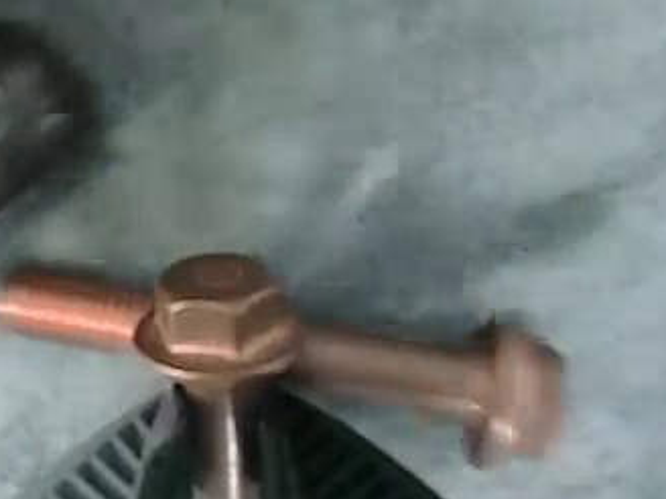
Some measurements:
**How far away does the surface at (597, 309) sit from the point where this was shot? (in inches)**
That's 5.0 in.

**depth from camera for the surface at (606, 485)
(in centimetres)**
It's 13.1 cm away.

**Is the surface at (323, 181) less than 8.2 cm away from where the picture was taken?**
nope

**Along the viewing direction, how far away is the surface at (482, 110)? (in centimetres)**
12.0 cm.

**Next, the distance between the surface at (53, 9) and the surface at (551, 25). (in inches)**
Estimated: 2.4 in.

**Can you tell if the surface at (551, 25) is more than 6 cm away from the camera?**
yep

